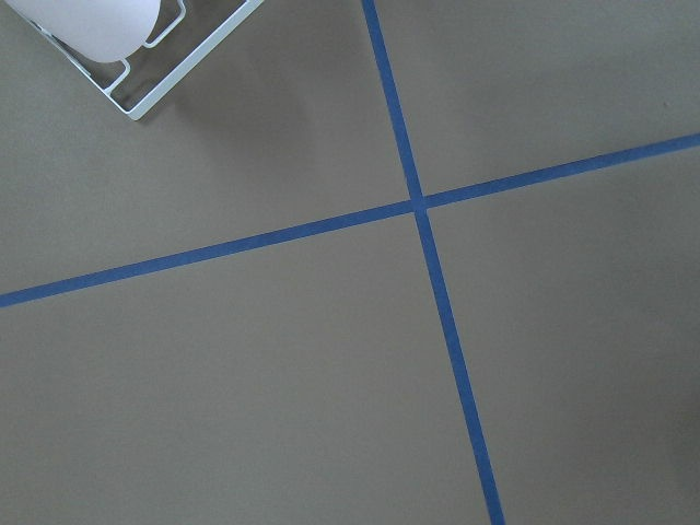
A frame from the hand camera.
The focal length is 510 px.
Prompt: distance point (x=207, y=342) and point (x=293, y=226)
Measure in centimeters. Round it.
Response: roughly 11cm

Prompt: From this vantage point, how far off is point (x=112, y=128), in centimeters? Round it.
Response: roughly 41cm

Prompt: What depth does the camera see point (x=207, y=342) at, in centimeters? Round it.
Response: roughly 39cm

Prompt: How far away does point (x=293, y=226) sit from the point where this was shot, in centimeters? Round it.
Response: roughly 40cm

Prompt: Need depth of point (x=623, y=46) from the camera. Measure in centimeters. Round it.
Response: roughly 40cm

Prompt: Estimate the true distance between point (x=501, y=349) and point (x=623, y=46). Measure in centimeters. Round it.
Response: roughly 26cm

